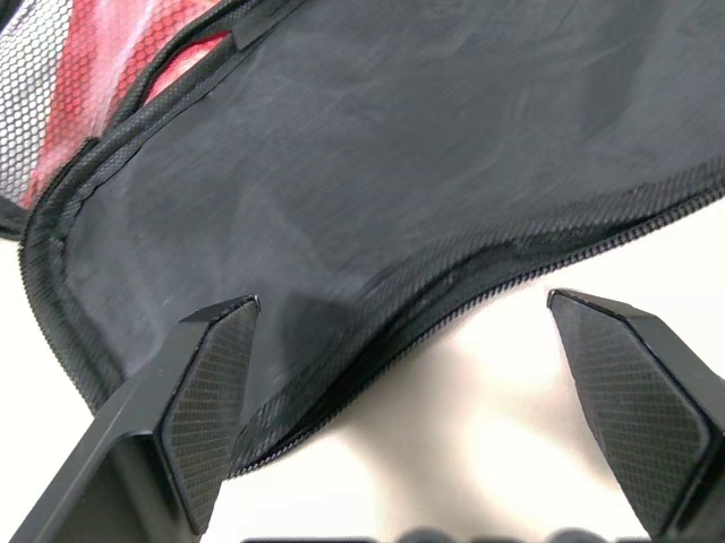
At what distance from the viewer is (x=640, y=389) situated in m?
0.072

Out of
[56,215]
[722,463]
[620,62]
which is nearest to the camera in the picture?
[722,463]

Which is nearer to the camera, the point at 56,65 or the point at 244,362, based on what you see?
the point at 244,362

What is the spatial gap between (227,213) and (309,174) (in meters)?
0.031

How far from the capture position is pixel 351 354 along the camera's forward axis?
0.111m

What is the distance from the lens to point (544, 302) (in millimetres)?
108

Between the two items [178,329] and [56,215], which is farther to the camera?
[56,215]

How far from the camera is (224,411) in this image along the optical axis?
3.14 inches

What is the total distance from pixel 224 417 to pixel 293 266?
0.180 ft

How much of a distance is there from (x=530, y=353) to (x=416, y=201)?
0.160 feet

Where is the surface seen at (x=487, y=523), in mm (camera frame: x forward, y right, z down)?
(99, 30, 57)

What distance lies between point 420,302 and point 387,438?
0.115 feet

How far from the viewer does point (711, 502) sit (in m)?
0.059

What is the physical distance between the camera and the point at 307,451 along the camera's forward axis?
0.372 feet

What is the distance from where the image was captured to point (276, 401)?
0.373ft

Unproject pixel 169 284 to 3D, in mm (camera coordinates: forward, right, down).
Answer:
(144, -61, 4)

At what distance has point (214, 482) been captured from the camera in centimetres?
7.6

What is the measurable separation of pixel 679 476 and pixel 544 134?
8.4cm

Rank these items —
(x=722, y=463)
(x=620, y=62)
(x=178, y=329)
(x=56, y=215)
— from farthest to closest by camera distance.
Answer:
(x=56, y=215) > (x=620, y=62) > (x=178, y=329) > (x=722, y=463)

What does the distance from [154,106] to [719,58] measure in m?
0.174

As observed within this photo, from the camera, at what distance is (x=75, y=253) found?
0.165 m

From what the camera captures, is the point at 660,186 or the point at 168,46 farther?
the point at 168,46

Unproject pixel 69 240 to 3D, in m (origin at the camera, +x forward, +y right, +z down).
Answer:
(0.167, -0.109, -0.012)
